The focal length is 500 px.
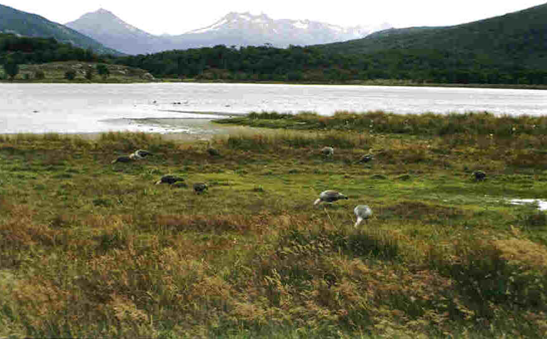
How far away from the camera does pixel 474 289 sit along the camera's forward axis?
22.1ft

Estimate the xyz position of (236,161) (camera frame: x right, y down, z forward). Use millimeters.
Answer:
(-1885, -431, 25437)

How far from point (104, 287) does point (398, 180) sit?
15.8m

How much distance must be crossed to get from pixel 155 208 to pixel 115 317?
893 centimetres

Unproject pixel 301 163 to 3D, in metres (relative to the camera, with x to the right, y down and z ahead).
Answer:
(1.39, -0.30, 25.11)

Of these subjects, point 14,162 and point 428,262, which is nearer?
point 428,262

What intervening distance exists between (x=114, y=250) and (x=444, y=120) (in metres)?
36.1

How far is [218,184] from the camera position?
770 inches

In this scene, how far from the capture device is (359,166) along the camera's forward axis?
2414 centimetres

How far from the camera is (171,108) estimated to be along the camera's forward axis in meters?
70.0

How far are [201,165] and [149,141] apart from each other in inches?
219

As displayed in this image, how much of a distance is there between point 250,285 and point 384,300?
1842 mm

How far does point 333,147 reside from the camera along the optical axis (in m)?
29.3

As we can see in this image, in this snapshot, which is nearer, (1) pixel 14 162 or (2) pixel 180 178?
(2) pixel 180 178

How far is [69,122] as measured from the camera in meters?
46.0

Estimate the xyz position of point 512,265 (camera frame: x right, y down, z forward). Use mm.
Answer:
(3358, 1349, 7000)

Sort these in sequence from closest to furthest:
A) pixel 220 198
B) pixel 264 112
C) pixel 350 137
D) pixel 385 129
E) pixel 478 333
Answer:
pixel 478 333, pixel 220 198, pixel 350 137, pixel 385 129, pixel 264 112

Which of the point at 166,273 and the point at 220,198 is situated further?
the point at 220,198

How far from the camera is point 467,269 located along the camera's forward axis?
23.6 feet

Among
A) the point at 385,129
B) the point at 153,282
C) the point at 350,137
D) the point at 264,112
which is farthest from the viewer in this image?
the point at 264,112

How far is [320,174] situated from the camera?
22.2 metres

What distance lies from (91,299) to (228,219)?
639cm

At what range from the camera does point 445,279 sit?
22.5 ft
